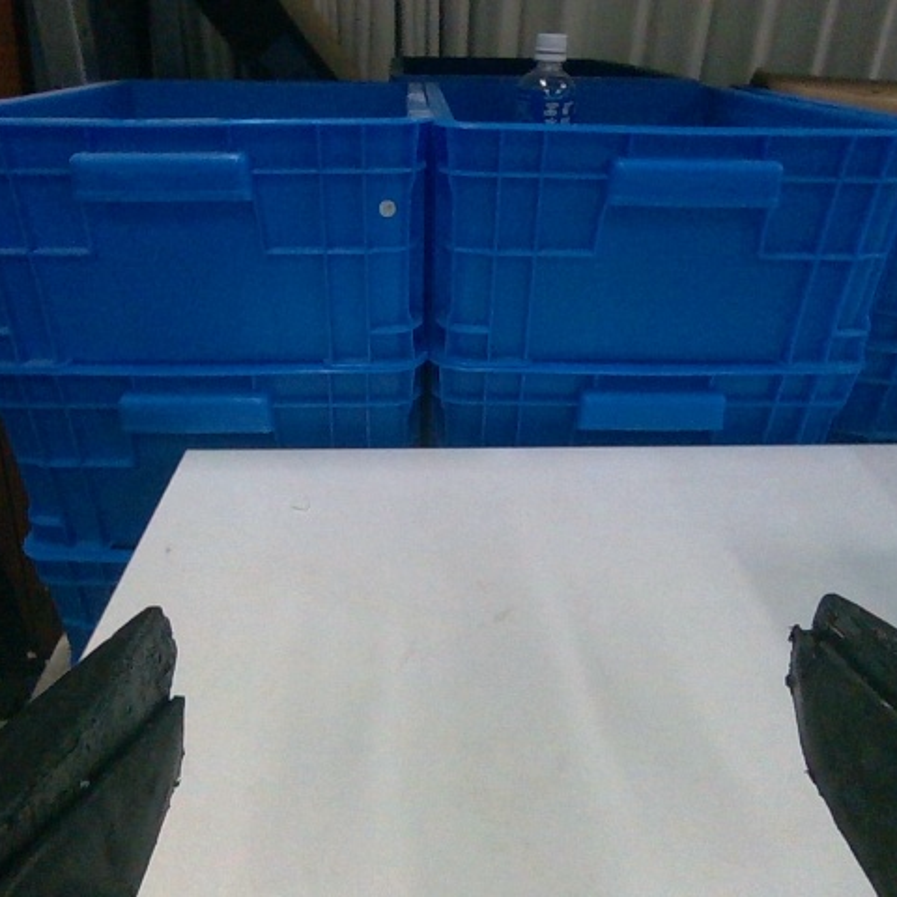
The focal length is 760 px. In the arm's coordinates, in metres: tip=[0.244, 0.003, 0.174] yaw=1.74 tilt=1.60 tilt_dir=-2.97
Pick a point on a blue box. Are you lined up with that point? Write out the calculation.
Blue box: pixel (137, 223)
Spot straight below the gripper: below the picture
Error right in the picture ~ -0.181 m
Error up in the picture ~ 0.396 m
Picture right, in the arm's axes = (cos(yaw), sin(yaw)) = (cos(1.74), sin(1.74)) = (-0.168, 0.986)
Picture up, in the arm's axes = (-sin(yaw), cos(yaw)) = (-0.986, -0.168)
Move = error right * picture right + error up * picture up = -0.181 * (-0.168, 0.986) + 0.396 * (-0.986, -0.168) = (-0.360, -0.245) m
Target = tip + move = (0.244, 0.003) + (-0.360, -0.245) = (-0.116, -0.242) m
Distance to move = sqrt((-0.360)**2 + (-0.245)**2) = 0.435 m
Lined up (within 0.02 m)? 0.435 >= 0.02, so no
